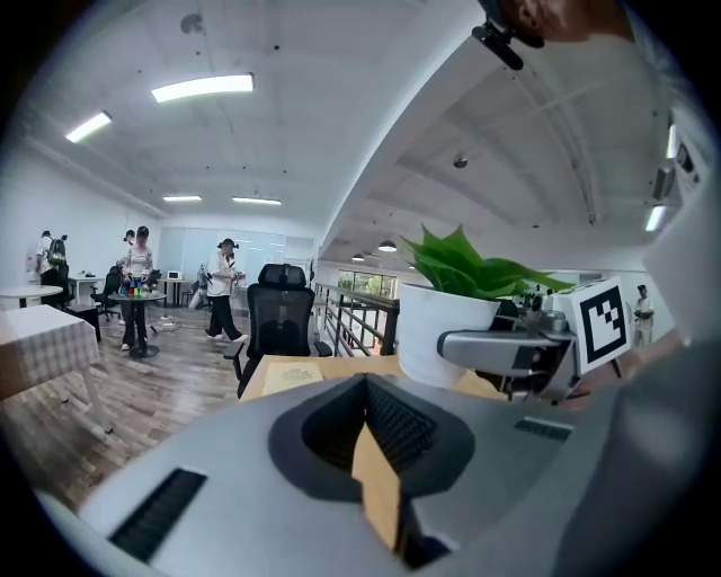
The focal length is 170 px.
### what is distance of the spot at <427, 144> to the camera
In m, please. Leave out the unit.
2.339

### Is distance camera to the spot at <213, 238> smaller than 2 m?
no

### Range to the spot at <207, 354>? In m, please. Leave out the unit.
1.687

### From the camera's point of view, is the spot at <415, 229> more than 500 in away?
no

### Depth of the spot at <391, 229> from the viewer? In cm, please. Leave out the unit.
621.6

